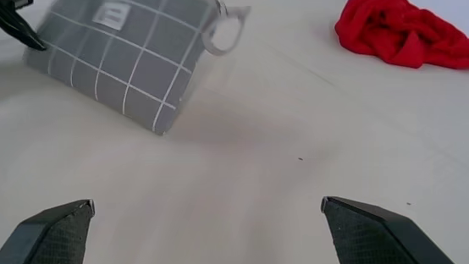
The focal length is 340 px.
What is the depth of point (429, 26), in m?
0.561
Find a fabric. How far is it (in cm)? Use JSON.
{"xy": [379, 24], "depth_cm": 57.0}
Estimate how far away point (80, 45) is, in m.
0.342
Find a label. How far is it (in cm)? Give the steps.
Position in the image: (112, 14)
Edges: (107, 25), (115, 2)
Size in the image = sqrt((115 - 107)^2 + (25 - 2)^2) = 24 px
Actual size: about 2.3 cm
Distance from the camera = focal length * actual size / size in the image = 340 * 2.3 / 24 = 32.6 cm
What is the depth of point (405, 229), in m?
0.071
